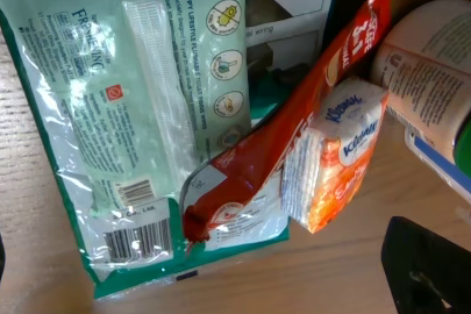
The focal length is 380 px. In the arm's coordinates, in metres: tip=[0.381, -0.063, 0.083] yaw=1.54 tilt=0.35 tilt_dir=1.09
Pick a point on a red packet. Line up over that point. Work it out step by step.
Red packet: at (227, 182)
Going straight down, the gripper lands at: (138, 129)
Offset right in the image ≈ 0.029 m
Offset up in the image ≈ -0.018 m
Image right, in the arm's axes = (cos(yaw), sin(yaw)) = (cos(1.54), sin(1.54)) = (0.031, 1.000)
Image up, in the arm's axes = (-sin(yaw), cos(yaw)) = (-1.000, 0.031)
Move = offset right × image right + offset up × image up = 0.029 × (0.031, 1.000) + (-0.018) × (-1.000, 0.031) = (0.019, 0.028) m
Target = tip + move = (0.381, -0.063) + (0.019, 0.028) = (0.400, -0.035) m
Distance to move = √(0.019² + 0.028²) = 0.034 m
Lined up before moving (within 0.02 m)? 0.034 ≥ 0.02, so no
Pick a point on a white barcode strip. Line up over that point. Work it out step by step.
White barcode strip: at (138, 243)
Going straight down, the gripper lands at: (138, 129)
Offset right in the image ≈ -0.001 m
Offset up in the image ≈ -0.101 m
Image right, in the arm's axes = (cos(yaw), sin(yaw)) = (cos(1.54), sin(1.54)) = (0.031, 1.000)
Image up, in the arm's axes = (-sin(yaw), cos(yaw)) = (-1.000, 0.031)
Move = offset right × image right + offset up × image up = -0.001 × (0.031, 1.000) + (-0.101) × (-1.000, 0.031) = (0.101, -0.004) m
Target = tip + move = (0.381, -0.063) + (0.101, -0.004) = (0.482, -0.067) m
Distance to move = √(0.101² + (-0.004)²) = 0.101 m
Lined up before moving (within 0.02 m)? 0.101 ≥ 0.02, so no
